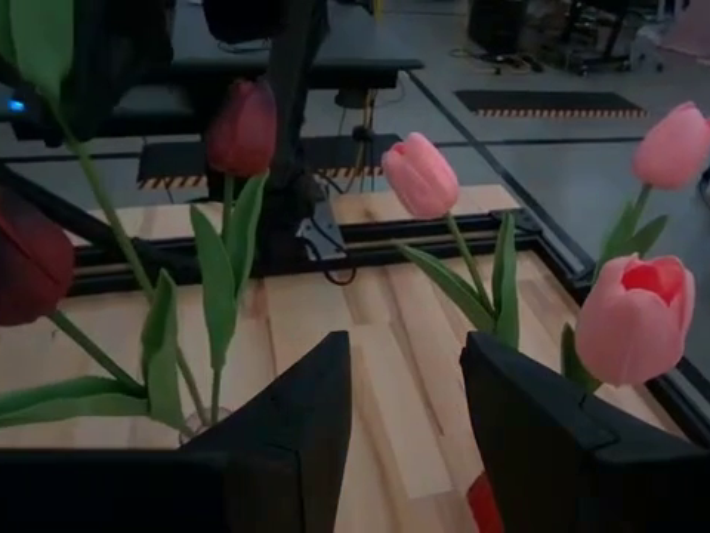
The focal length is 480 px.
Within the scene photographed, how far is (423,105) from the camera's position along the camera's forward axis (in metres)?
3.292

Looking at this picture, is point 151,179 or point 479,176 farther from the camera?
point 479,176

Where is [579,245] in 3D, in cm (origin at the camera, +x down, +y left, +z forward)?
(-9.7, -101.9, 215.0)

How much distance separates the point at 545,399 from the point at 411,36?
4998 mm

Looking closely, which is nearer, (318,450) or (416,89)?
(318,450)

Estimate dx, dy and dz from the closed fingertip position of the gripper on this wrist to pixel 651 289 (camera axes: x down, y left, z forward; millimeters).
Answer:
(-12, -72, 27)

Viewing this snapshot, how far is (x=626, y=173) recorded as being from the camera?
2.709 meters

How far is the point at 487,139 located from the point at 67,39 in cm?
299.7

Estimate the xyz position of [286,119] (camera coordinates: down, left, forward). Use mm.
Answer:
(-158, 73, 517)

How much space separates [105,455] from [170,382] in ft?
0.623

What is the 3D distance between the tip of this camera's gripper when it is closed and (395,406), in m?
0.378

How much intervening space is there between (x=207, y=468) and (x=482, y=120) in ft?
11.076

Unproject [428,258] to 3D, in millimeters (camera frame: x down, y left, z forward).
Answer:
(-5, -43, 278)

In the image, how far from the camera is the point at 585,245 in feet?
7.077

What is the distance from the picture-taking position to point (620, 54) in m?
4.220

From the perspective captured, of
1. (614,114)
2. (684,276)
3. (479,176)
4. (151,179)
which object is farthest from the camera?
(614,114)

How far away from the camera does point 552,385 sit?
3.03 inches

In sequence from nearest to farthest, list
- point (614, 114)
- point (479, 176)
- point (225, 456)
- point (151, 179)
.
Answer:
point (225, 456) < point (151, 179) < point (479, 176) < point (614, 114)

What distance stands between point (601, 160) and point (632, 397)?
2.729m

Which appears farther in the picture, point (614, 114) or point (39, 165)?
point (614, 114)

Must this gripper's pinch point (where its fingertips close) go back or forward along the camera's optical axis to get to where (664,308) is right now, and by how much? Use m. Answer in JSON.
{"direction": "forward", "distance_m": 0.023}

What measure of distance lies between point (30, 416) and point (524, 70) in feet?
14.704

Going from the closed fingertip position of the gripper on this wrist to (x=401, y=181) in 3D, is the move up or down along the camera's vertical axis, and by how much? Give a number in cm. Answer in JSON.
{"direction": "up", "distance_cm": 6.5}

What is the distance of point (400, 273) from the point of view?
62.4 centimetres

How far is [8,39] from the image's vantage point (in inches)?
6.21

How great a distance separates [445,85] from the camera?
3.623 metres

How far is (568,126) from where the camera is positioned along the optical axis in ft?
10.436
